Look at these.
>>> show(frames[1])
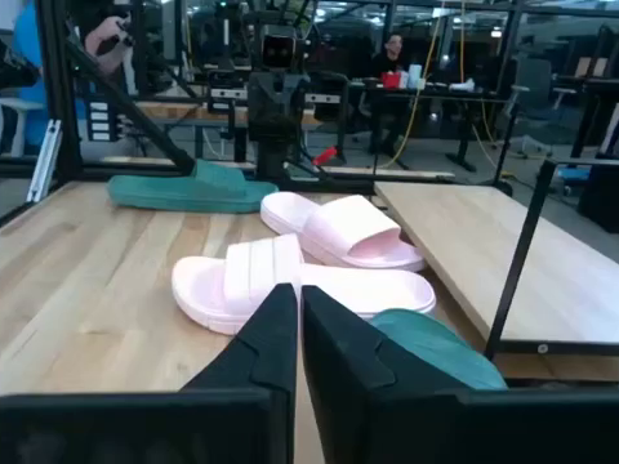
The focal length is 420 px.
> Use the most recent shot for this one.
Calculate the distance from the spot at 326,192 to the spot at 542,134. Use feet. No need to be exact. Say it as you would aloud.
Fourteen feet
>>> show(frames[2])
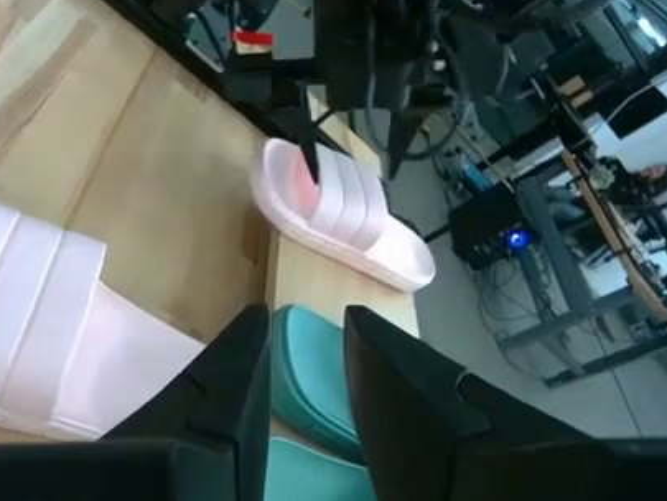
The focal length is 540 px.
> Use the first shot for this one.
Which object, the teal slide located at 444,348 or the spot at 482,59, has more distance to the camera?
The spot at 482,59
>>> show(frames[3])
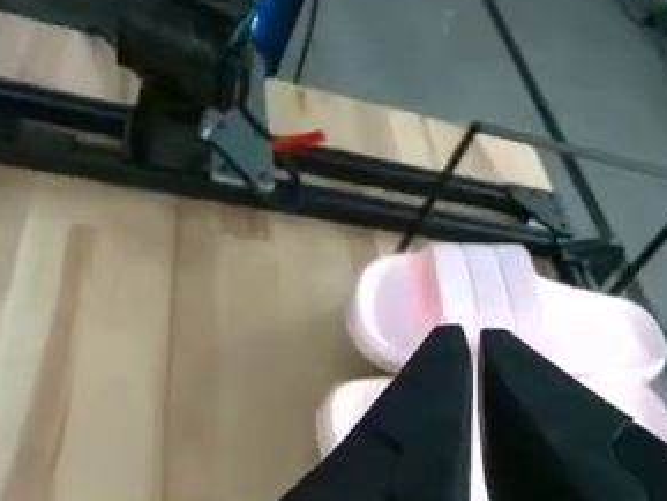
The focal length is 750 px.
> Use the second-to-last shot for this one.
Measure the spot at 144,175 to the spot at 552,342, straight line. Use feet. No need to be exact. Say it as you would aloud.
Eleven feet
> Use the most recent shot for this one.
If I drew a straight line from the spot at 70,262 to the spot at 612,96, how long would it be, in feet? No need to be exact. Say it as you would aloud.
Ten feet
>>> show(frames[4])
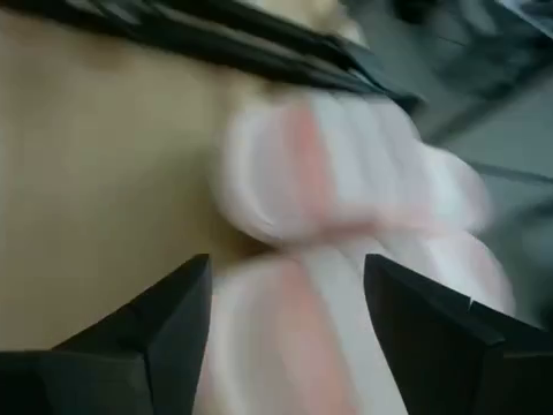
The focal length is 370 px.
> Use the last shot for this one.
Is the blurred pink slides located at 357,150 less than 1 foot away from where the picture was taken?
Yes
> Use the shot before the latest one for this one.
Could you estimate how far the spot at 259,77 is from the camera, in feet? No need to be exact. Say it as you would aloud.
Two feet
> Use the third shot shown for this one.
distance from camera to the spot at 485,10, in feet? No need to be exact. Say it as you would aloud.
Eleven feet
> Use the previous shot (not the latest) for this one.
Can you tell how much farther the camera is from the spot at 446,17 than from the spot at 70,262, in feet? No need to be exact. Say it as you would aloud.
Eight feet
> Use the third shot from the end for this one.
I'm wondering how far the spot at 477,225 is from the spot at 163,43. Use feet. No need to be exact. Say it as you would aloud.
Eleven feet
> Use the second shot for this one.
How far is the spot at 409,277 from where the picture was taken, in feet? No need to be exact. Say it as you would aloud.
Two feet
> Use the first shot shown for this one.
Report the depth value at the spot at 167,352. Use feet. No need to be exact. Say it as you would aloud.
One foot
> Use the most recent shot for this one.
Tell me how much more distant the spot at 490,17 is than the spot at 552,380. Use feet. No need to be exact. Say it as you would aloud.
Nine feet
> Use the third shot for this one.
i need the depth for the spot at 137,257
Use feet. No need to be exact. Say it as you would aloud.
Two feet
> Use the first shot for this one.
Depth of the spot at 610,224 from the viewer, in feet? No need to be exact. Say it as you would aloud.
Ten feet
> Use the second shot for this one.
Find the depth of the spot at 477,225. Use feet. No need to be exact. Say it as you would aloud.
Twelve feet
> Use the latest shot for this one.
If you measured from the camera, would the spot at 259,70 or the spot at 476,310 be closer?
The spot at 476,310
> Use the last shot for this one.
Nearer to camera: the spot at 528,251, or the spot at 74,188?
The spot at 74,188
